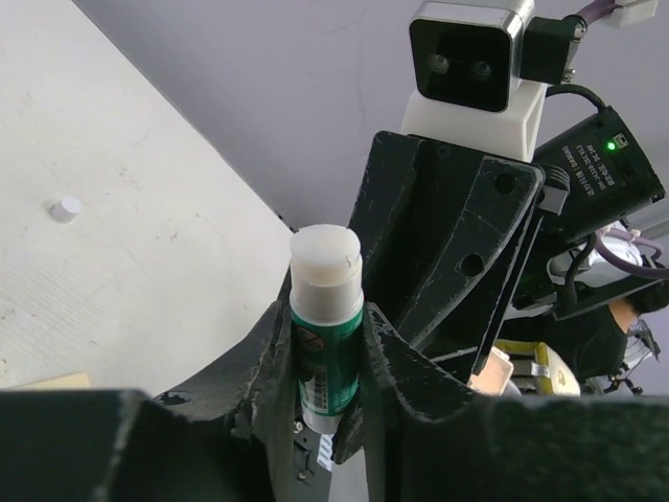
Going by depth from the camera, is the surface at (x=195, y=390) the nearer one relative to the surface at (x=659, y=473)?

No.

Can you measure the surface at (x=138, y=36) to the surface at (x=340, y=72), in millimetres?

302

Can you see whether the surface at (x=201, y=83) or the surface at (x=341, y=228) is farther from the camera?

surface at (x=201, y=83)

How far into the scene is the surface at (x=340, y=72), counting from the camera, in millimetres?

661

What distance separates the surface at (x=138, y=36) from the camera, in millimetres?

665

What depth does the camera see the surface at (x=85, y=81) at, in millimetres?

555

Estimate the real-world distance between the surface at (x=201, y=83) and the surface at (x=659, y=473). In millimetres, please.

751

